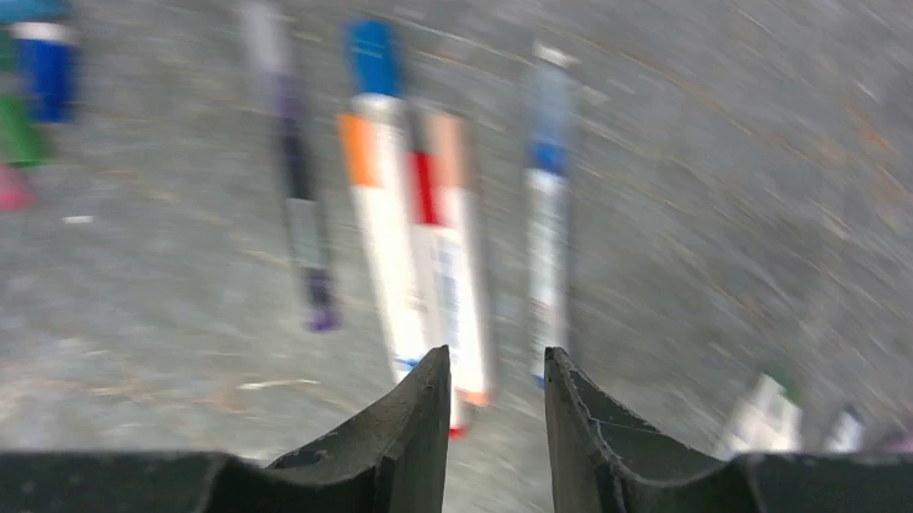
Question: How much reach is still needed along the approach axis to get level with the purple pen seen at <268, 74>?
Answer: approximately 13.9 cm

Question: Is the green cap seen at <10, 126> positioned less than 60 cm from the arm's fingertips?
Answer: yes

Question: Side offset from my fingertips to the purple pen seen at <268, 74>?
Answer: left by 10.0 cm

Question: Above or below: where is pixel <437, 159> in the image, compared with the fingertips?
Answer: above

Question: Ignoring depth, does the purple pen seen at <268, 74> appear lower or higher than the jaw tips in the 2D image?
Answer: higher

